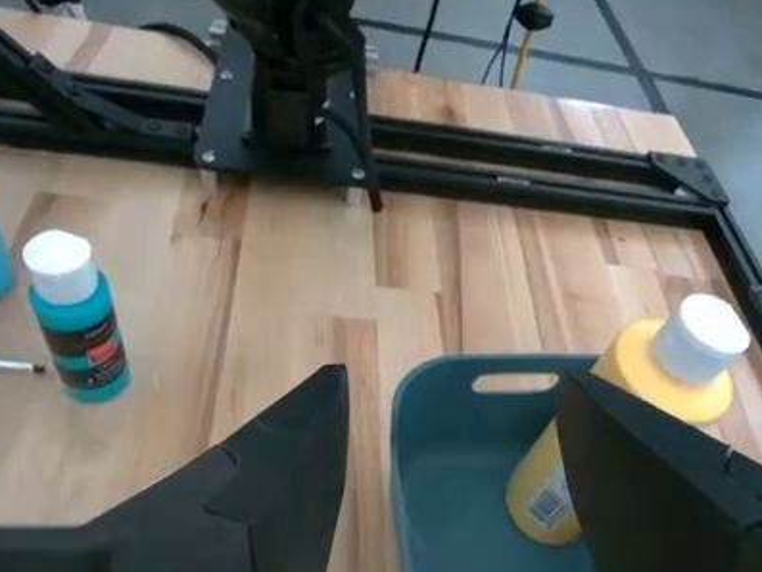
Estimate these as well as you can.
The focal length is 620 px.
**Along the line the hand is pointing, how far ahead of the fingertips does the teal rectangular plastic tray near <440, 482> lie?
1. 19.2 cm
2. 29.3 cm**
1

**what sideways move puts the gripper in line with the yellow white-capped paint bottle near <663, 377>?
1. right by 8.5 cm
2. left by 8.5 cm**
1

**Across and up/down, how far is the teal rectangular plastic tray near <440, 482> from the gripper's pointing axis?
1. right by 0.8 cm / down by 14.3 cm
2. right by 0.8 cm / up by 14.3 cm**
1

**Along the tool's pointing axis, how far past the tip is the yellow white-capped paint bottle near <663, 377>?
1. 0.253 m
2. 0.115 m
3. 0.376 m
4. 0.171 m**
2

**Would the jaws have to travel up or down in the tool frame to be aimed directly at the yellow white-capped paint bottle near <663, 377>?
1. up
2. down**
2

